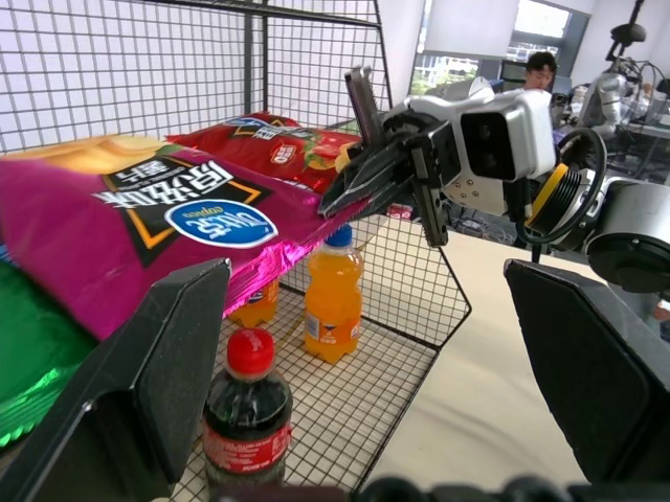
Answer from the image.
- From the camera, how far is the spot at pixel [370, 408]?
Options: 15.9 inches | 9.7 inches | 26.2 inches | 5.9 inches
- 15.9 inches
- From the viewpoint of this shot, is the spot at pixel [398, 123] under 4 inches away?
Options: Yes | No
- No
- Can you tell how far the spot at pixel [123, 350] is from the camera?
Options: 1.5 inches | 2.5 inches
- 2.5 inches
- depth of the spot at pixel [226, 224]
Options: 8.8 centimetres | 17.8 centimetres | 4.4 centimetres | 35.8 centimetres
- 17.8 centimetres
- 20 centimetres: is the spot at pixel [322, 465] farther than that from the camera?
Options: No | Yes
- Yes
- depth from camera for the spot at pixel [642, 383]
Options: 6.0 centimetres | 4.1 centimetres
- 6.0 centimetres
